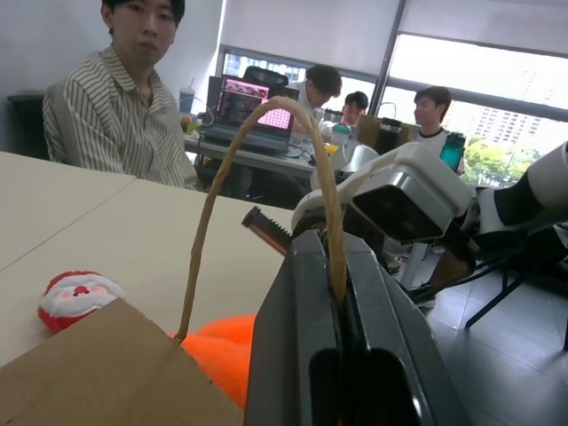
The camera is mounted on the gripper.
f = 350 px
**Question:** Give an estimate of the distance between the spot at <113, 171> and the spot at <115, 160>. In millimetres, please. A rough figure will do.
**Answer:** 34

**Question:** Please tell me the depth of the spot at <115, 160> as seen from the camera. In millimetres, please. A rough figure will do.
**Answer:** 870

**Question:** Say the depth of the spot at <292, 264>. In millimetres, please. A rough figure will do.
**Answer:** 72

